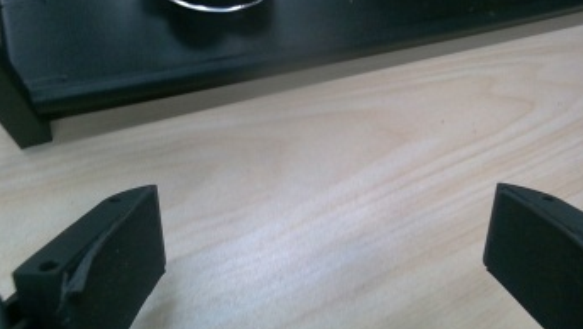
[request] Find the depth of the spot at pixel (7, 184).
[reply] about 0.117 meters
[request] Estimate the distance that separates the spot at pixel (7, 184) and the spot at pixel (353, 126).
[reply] about 0.128 meters
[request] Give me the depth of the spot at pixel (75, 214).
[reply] about 0.116 meters
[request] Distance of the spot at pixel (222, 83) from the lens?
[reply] about 0.155 meters
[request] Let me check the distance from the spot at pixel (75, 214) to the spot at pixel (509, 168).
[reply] about 0.171 meters
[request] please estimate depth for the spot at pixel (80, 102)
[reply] about 0.124 meters
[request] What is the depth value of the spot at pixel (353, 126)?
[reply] about 0.158 meters
